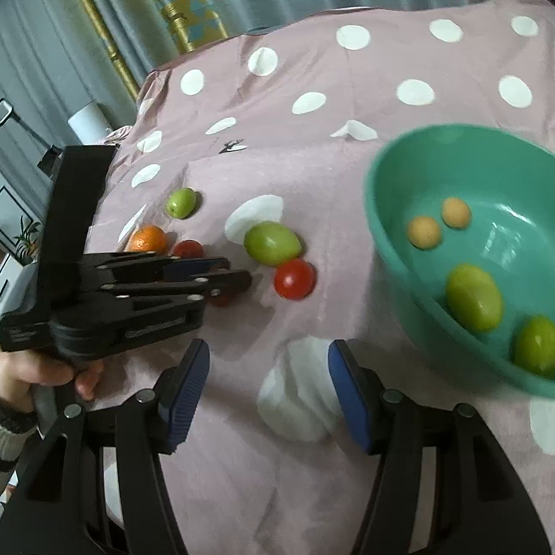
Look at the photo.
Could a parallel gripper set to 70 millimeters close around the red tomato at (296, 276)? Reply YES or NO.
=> YES.
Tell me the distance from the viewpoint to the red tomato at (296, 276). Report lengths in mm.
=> 178
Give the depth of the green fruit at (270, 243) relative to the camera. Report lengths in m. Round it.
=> 0.20
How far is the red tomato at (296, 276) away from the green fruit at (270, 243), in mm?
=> 35
